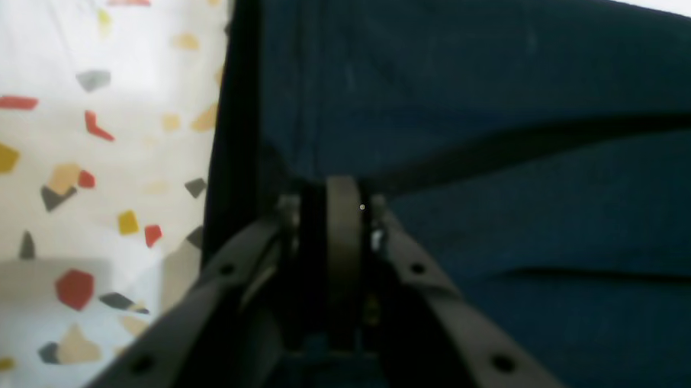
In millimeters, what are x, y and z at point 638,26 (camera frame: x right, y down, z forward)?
(122, -69, 183)

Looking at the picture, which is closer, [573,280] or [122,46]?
[122,46]

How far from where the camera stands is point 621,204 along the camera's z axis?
0.183 metres

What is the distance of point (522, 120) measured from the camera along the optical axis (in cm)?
16.7

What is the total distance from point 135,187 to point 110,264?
2.9 centimetres

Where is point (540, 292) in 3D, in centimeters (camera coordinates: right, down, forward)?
(8.0, 4.1, 17.2)

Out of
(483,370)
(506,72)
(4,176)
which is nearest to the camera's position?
(483,370)

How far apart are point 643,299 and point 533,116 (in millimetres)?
100

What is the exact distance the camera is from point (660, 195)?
18.8cm

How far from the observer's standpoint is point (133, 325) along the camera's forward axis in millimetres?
147

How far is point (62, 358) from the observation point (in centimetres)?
14.1

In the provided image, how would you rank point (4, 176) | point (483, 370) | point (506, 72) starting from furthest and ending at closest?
point (506, 72) > point (4, 176) > point (483, 370)

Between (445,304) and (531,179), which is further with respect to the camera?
(531,179)

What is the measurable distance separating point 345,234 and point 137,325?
0.326 ft

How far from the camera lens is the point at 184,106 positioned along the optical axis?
147mm

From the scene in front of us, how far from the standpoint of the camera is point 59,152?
0.137 m

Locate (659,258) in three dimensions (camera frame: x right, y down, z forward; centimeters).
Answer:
(14.0, 2.9, 18.9)

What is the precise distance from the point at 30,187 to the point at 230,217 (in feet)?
0.220

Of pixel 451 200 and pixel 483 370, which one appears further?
pixel 451 200

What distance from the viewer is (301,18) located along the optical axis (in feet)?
0.475

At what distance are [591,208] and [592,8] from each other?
0.082 meters

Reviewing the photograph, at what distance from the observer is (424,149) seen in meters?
0.157

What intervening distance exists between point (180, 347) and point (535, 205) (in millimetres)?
149
